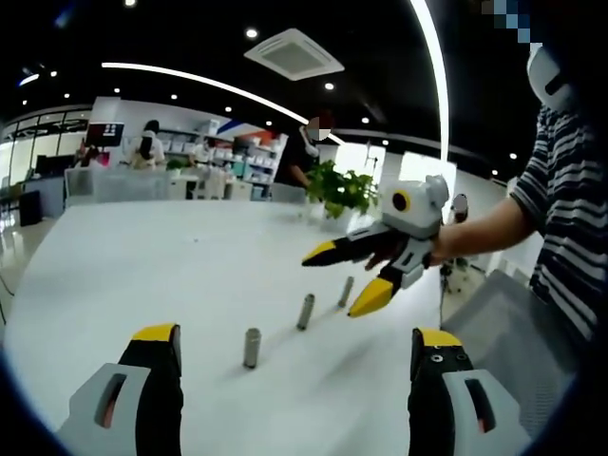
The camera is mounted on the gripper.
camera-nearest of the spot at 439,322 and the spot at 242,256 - the spot at 439,322
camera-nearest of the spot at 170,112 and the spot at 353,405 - the spot at 353,405
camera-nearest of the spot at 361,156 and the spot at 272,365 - the spot at 272,365
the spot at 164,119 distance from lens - 332 cm
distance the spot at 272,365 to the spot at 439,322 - 35 cm
